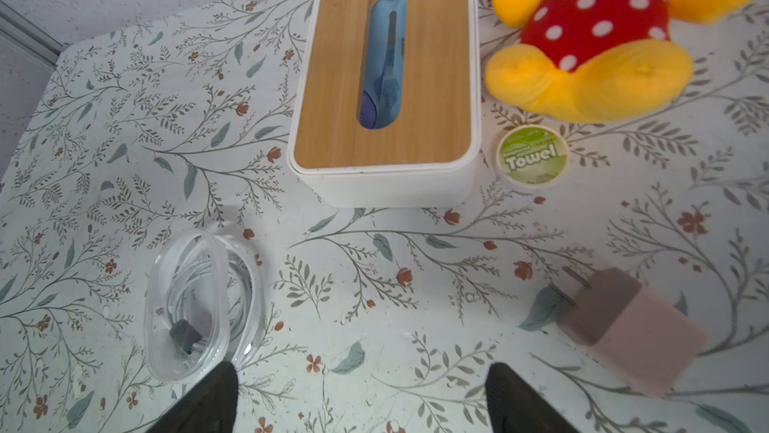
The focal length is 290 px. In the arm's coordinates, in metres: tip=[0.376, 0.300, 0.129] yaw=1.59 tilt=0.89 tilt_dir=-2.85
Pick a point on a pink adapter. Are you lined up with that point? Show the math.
Pink adapter: at (633, 330)
Where the gripper would land if lowered straight down: (416, 361)
Offset right in the image ~ 0.113 m
Offset up in the image ~ 0.017 m
Image right, in the arm's axes = (cos(yaw), sin(yaw)) = (cos(1.59), sin(1.59)) = (-0.019, 1.000)
Image up, in the arm's axes = (-sin(yaw), cos(yaw)) = (-1.000, -0.019)
Move = offset right * image right + offset up * image up = 0.113 * (-0.019, 1.000) + 0.017 * (-1.000, -0.019) = (-0.019, 0.113) m
Goal = tip + move = (0.376, 0.300) + (-0.019, 0.113) = (0.357, 0.413) m
Distance to move = sqrt((-0.019)**2 + 0.113**2) = 0.115 m
Lined up (within 0.02 m)? 0.115 >= 0.02, so no
